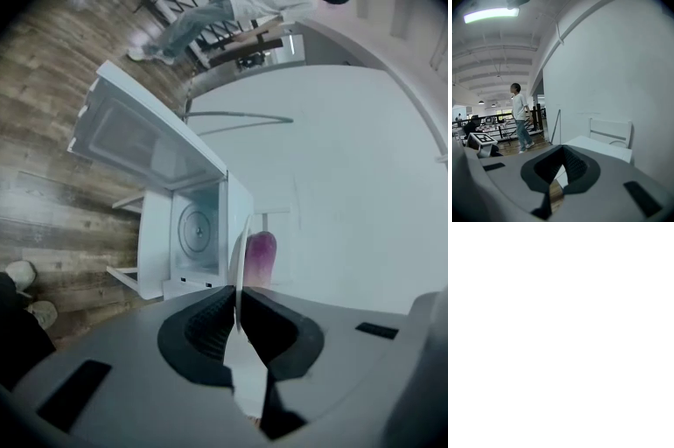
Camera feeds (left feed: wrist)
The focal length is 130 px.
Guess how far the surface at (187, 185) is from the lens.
430 millimetres
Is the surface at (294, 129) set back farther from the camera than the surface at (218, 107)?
no
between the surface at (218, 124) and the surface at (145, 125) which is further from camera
the surface at (218, 124)
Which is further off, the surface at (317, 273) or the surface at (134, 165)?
the surface at (317, 273)
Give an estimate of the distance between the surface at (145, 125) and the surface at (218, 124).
916 millimetres
